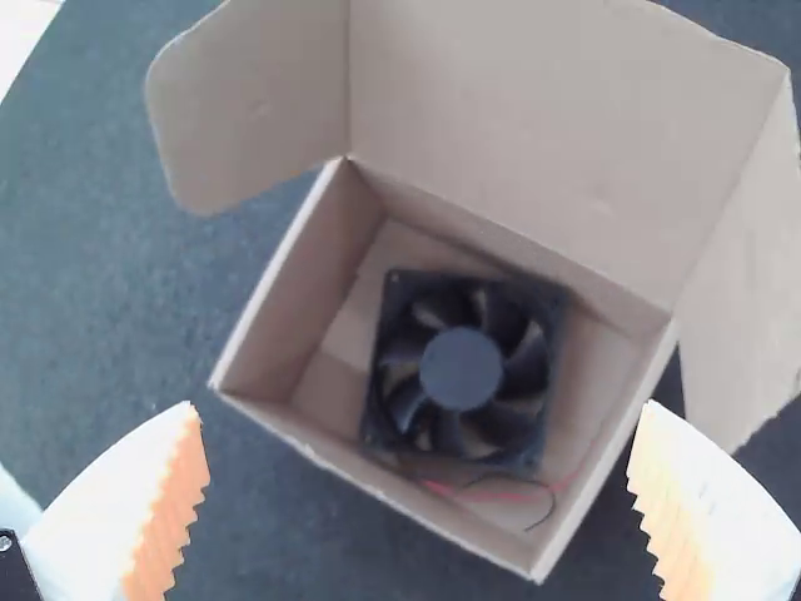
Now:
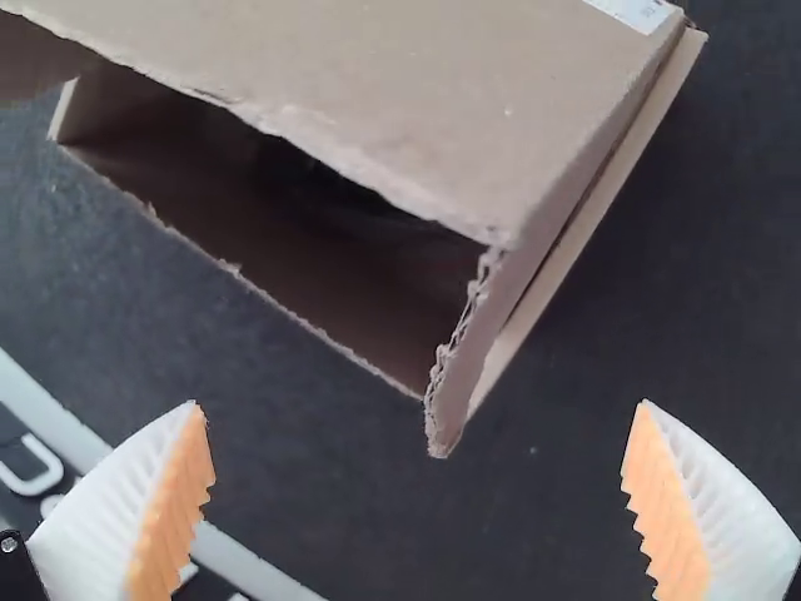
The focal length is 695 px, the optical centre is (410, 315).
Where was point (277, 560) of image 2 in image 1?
out of view
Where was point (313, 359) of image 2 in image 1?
[389, 566]
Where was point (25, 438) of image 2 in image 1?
out of view
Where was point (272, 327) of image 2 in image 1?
[356, 541]
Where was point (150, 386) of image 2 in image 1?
[234, 581]
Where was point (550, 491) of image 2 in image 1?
out of view
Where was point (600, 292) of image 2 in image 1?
[608, 512]
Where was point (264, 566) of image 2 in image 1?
out of view
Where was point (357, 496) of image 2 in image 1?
out of view
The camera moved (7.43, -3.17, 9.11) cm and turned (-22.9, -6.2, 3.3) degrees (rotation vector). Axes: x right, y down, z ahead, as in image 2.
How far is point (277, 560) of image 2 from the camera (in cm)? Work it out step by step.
Same point in image 1: out of view, so can't triangulate
Estimated depth: about 32.9 cm
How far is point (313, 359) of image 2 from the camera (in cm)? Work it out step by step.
Same point in image 1: (389, 566)
Lens distortion: too large to triangulate
Estimated depth: about 29.5 cm
